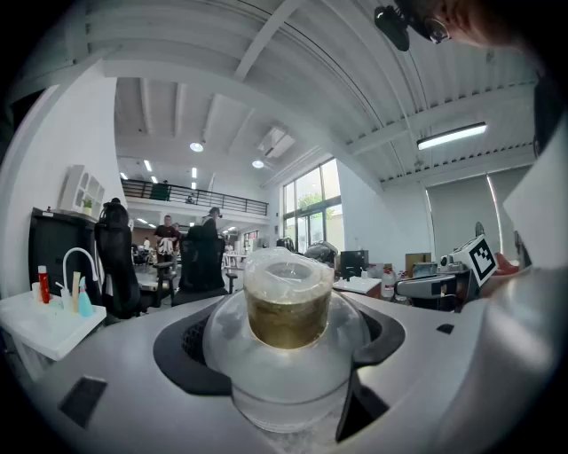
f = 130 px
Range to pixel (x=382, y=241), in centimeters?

I'd say 299.7 centimeters.

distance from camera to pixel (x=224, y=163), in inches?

I'd estimate 257.1 inches.

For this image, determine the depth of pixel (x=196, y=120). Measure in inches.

About 164.0 inches.

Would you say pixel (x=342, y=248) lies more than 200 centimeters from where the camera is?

yes

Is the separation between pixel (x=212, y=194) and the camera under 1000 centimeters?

yes

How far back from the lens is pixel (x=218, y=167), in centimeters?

Maybe 641.0 centimeters.

